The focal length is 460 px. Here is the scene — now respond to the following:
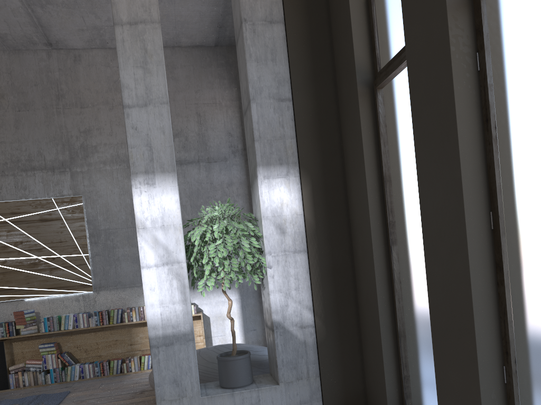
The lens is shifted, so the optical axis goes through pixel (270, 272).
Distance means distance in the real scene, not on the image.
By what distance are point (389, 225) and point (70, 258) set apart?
17.3 feet

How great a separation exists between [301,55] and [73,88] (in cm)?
448

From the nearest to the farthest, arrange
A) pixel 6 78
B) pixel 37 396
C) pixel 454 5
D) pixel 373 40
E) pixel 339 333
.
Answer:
pixel 454 5, pixel 373 40, pixel 339 333, pixel 37 396, pixel 6 78

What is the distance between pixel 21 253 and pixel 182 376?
431cm

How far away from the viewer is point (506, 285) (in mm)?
2649

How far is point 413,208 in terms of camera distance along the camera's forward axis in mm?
3644

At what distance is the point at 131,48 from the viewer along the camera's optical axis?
162 inches

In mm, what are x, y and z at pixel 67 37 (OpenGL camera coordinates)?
(-3001, 3478, -6843)

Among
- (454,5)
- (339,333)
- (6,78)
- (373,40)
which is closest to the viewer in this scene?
(454,5)

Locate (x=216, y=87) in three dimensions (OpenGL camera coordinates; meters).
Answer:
(-0.89, 3.04, -7.63)

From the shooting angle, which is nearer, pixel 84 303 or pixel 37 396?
pixel 37 396

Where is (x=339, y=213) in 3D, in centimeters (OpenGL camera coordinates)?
(67, 57, -448)

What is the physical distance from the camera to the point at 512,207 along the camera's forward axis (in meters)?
2.56

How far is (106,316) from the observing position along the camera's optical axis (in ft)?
23.4

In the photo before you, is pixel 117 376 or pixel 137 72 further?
pixel 117 376

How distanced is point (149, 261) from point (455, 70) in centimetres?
284

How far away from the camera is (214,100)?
763 centimetres

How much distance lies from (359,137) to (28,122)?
5.56m

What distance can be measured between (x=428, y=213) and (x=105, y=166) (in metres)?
5.77

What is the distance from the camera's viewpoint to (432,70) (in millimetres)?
2830

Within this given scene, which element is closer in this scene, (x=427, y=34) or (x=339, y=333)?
(x=427, y=34)

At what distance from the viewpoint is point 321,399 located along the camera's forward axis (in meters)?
4.48

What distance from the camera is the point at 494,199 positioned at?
8.72ft
